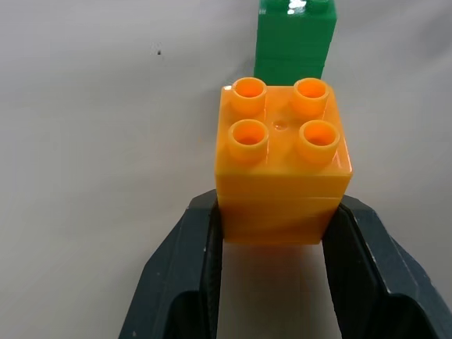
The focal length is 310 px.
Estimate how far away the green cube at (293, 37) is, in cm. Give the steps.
Real span: about 3.0 cm
Edges: (257, 35), (331, 41)
Apparent span = sqrt((331 - 257)^2 + (41 - 35)^2) = 74 px
Distance = focal length * real span / apparent span = 310 * 3.0 / 74 = 12.6 cm
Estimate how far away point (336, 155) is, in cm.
7.5
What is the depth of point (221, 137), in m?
0.080
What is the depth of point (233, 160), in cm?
7.5
